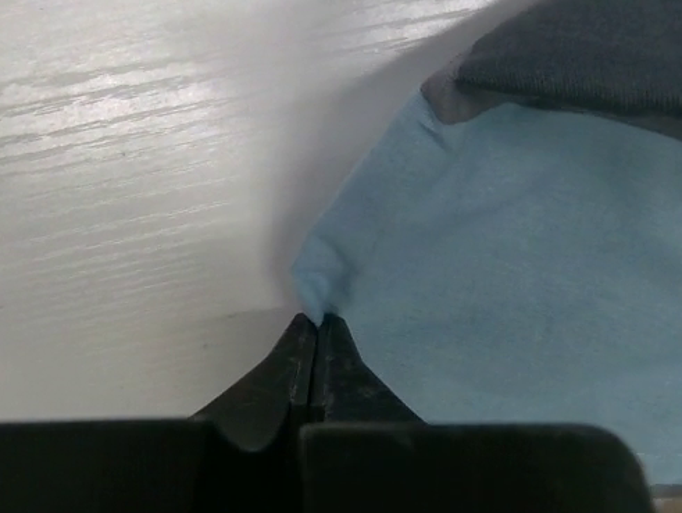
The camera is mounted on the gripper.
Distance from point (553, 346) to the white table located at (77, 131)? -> Approximately 13.7 centimeters.
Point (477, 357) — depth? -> Approximately 15.4 centimeters.
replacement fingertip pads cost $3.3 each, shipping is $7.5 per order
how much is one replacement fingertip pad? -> $3.3
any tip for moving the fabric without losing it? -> Keep the pinch closed on the corner and lift slowly so the cloth doesn't slip out.
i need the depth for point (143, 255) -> Approximately 13.8 centimeters.
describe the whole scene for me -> A gripper at the bottom of the view is pinching the edge of a light blue cloth with its two fingertips. A dark grey piece of fabric is at the upper right, next to the blue part. Both lie on a pale, shiny surface with a wood-grain texture.
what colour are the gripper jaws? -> Black
